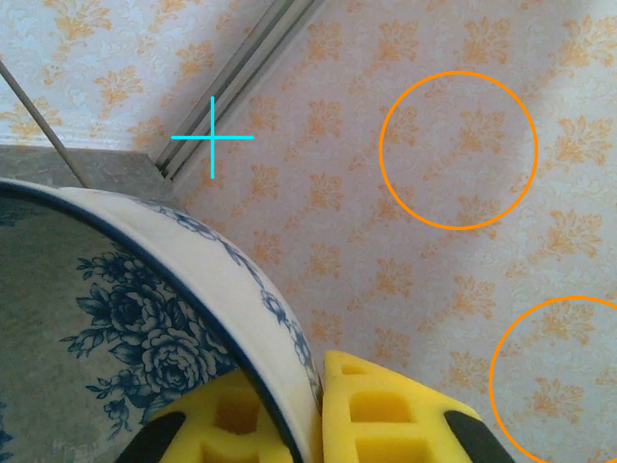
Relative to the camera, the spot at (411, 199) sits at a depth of 455 millimetres.
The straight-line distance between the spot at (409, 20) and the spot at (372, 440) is 469 millimetres.
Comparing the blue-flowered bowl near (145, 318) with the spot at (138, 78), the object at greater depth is the spot at (138, 78).
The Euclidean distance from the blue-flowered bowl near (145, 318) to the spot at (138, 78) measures 402 millimetres.
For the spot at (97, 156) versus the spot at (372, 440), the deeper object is the spot at (97, 156).
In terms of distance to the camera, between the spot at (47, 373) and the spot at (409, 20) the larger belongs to the spot at (409, 20).
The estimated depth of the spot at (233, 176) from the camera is 559 millimetres.
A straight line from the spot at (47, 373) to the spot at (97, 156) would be 423 millimetres long.
